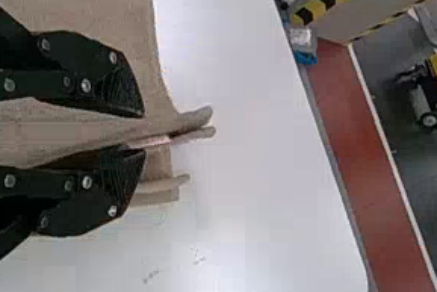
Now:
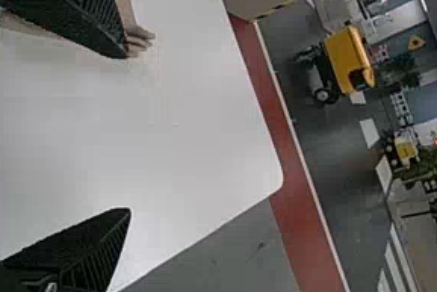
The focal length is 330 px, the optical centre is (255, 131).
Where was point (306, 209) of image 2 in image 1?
[409, 255]
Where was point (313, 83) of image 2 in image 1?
[418, 107]
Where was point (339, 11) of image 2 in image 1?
out of view
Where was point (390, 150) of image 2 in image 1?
out of view
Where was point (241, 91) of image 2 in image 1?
[309, 170]
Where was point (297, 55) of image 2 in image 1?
[398, 75]
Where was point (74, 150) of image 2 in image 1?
out of view
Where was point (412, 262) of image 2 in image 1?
out of view
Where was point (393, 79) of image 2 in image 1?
out of view
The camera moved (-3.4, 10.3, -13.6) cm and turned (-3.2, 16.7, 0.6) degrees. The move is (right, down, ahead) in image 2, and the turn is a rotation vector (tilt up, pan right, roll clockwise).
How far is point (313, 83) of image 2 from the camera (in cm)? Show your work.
Match in image 1: (418, 107)
Lens distortion: small
Corrected for the turn = (418, 107) rotated by (3.2, -16.7, -0.6) degrees = (311, 90)
Disparity in y = 90 − 83 = 7 px, too small to triangulate
Depth by eye ≈ 449.9 cm
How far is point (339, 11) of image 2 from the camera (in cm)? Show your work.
Match in image 1: out of view, so can't triangulate
Depth by eye ≈ 651.5 cm
